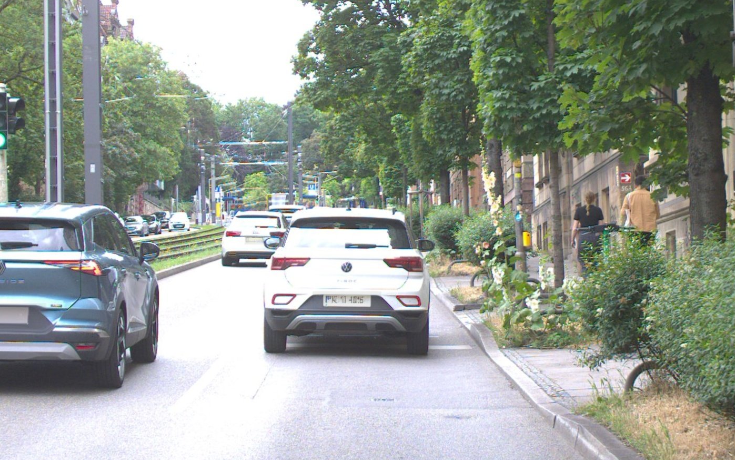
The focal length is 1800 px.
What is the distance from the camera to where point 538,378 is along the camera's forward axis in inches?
637

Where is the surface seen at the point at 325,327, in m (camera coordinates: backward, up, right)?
(-18.17, -0.98, -0.42)

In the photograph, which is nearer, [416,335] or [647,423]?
[647,423]

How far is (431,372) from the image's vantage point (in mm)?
17324

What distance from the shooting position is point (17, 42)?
236ft

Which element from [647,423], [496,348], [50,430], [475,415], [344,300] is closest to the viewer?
[647,423]

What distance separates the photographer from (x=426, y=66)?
38002 millimetres

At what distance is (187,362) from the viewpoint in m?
18.3

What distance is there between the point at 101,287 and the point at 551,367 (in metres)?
4.99

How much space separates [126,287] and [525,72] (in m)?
7.10

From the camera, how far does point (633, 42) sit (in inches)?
457

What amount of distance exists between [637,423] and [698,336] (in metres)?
2.73

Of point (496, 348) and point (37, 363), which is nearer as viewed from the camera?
point (37, 363)

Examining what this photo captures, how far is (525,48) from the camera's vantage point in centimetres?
2039

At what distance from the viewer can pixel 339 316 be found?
1819cm

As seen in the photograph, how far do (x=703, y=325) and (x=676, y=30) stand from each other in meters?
2.67

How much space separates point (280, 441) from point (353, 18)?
3484cm

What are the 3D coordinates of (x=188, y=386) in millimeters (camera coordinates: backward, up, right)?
(-15784, -1359, -1565)

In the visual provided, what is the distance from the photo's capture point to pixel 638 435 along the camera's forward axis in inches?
422

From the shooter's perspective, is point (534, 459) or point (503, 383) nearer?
point (534, 459)

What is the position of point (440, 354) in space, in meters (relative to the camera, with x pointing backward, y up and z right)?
(-18.68, -1.28, 0.76)

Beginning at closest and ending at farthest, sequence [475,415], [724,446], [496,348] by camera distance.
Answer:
[724,446]
[475,415]
[496,348]

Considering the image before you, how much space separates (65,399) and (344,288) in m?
4.19
